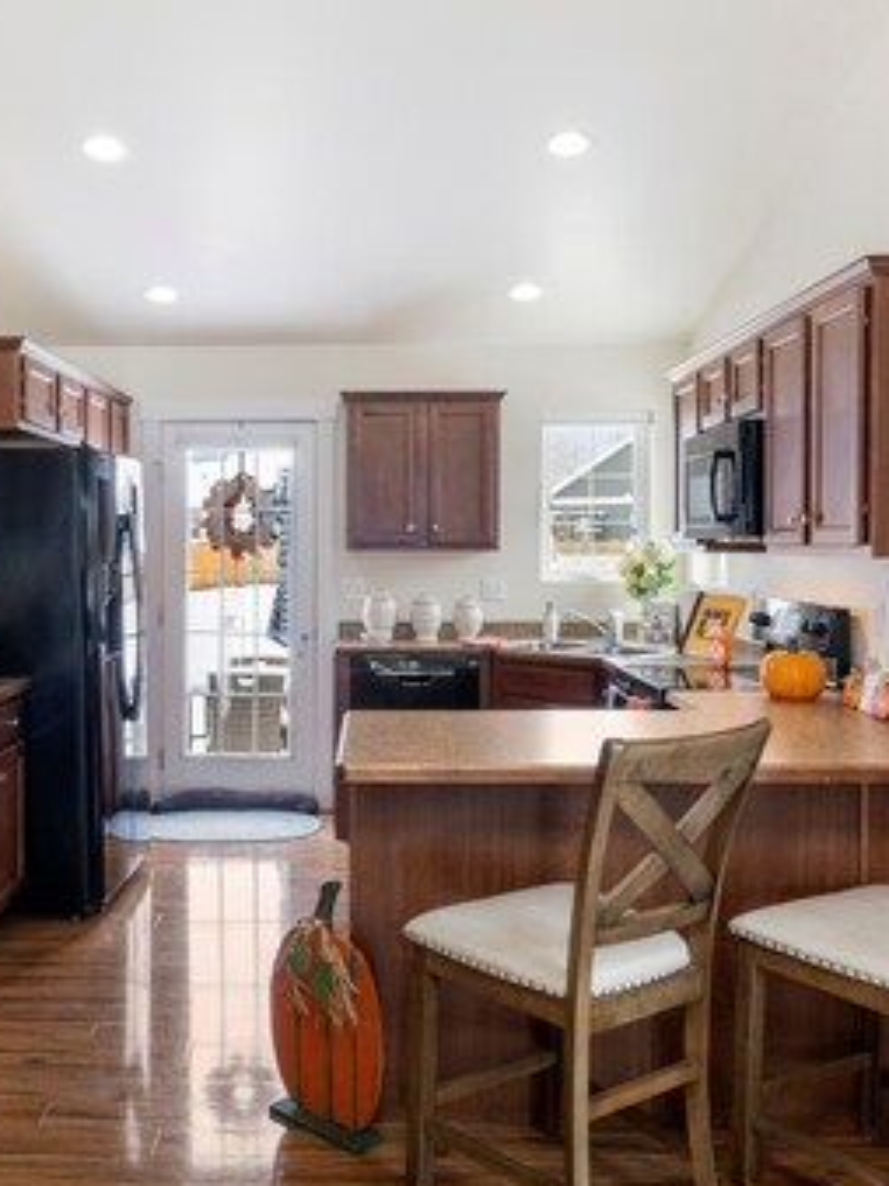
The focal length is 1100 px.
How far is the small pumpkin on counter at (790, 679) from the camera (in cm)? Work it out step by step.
Edge pixels: (760, 675), (828, 675)
True size: about 22.6 cm
Size in pixels = 828 - 760 = 68 px
Distance = focal length * true size / size in pixels = 1100 * 22.6 / 68 = 365.6 cm
